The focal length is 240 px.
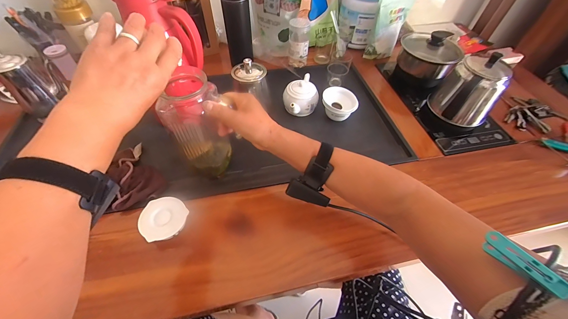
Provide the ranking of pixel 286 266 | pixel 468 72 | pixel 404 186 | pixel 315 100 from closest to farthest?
pixel 404 186, pixel 286 266, pixel 468 72, pixel 315 100

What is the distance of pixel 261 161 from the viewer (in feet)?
1.67

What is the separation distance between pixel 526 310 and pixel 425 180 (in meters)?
0.31

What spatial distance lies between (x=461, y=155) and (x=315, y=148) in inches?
13.57

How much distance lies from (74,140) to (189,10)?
0.54 meters

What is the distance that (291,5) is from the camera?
0.59 metres

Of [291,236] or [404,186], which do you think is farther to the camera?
[291,236]

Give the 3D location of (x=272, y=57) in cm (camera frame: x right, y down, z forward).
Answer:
(-3.2, -28.3, 66.7)

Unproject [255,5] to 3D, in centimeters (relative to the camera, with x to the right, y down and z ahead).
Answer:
(-7.6, -40.7, 63.3)

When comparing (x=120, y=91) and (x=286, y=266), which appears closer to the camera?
(x=120, y=91)

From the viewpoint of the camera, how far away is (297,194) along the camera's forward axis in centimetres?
37.3

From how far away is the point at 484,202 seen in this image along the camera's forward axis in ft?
1.50

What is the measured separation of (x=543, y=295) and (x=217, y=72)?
780 mm

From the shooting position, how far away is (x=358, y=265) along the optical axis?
387 mm

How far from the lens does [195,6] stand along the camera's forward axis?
60.0cm

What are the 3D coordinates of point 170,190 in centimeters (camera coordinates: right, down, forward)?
(-21.6, 5.9, 45.9)

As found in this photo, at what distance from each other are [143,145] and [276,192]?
1.020ft

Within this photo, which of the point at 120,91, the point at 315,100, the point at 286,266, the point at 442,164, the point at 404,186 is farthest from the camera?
the point at 315,100

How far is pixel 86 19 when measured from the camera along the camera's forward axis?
605mm

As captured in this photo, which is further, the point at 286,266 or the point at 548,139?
the point at 548,139

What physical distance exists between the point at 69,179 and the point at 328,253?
350 mm

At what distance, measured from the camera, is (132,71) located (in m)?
0.25

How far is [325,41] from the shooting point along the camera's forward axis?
697 millimetres
